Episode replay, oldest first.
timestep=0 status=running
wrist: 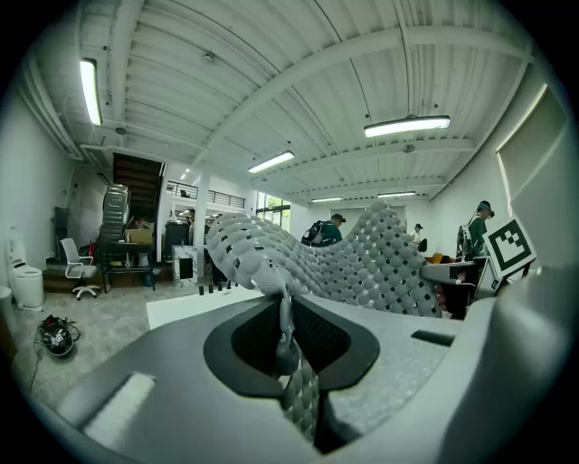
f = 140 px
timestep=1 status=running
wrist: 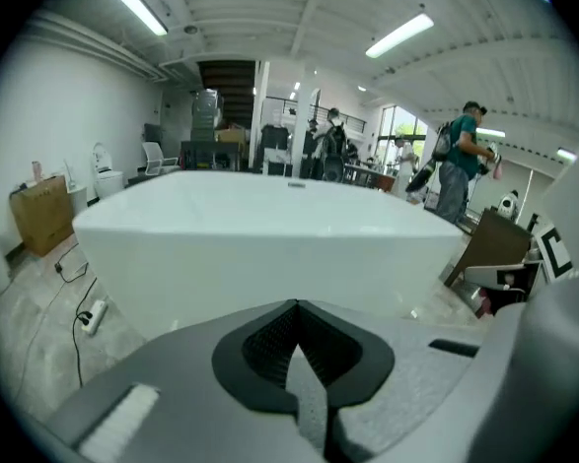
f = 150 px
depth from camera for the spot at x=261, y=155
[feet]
9.6 ft
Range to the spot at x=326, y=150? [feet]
6.5 ft
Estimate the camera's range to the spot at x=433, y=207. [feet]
12.8 ft
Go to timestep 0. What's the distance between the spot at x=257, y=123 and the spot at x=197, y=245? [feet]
9.3 ft
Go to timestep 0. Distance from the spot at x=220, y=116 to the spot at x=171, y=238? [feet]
8.9 ft
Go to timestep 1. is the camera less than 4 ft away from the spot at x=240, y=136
no
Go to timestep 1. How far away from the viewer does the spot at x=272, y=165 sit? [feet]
7.9 ft
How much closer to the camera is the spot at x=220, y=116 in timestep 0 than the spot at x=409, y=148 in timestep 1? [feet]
1.9 ft
